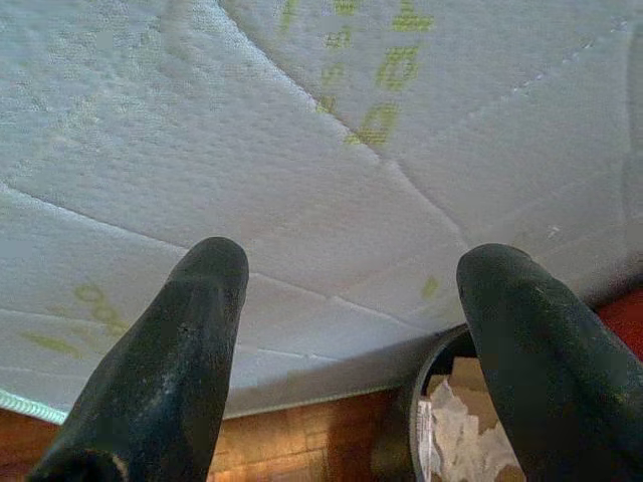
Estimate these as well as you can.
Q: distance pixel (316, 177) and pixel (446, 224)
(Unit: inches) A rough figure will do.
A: approx. 4 inches
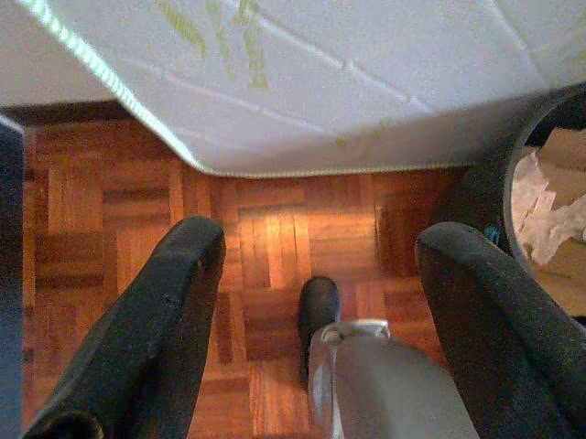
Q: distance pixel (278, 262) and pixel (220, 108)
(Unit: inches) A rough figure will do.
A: approx. 13 inches
